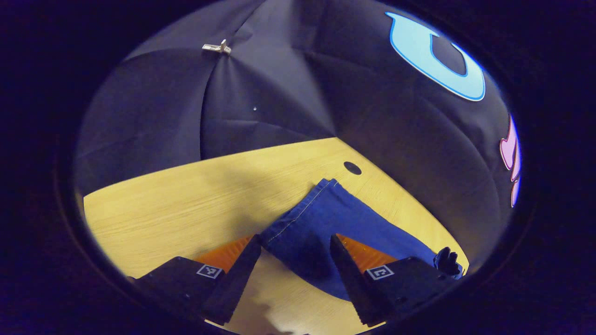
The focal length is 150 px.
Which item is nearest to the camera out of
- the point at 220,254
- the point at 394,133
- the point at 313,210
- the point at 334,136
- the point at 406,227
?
the point at 220,254

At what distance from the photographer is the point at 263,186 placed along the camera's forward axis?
208 millimetres

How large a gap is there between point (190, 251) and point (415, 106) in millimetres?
494

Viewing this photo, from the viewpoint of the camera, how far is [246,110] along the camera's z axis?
0.444m

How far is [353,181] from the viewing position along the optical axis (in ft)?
1.016

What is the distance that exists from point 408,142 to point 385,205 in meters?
0.205

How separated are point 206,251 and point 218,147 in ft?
1.494

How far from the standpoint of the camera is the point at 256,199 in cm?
18.5

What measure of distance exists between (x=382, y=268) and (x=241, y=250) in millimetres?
110

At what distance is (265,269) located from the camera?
116 millimetres

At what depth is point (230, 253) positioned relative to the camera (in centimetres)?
9.5

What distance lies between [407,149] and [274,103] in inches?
17.48

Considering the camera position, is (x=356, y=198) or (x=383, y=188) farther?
(x=383, y=188)

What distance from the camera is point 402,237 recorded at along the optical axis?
20.2 cm

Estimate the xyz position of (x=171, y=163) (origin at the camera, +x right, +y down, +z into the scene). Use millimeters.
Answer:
(-466, -30, 403)

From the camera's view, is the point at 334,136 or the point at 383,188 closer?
the point at 383,188

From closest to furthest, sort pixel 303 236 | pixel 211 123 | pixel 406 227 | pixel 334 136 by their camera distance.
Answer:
pixel 303 236
pixel 406 227
pixel 211 123
pixel 334 136

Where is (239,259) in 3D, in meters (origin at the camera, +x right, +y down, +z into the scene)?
(-0.044, 0.078, 0.089)

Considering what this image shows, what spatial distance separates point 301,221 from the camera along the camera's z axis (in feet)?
0.587

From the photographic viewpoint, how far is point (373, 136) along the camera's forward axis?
394 mm

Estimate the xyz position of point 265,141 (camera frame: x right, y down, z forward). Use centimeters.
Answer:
(-11.3, -12.0, 51.2)

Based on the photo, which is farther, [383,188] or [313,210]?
[383,188]

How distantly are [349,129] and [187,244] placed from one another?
50.4 centimetres
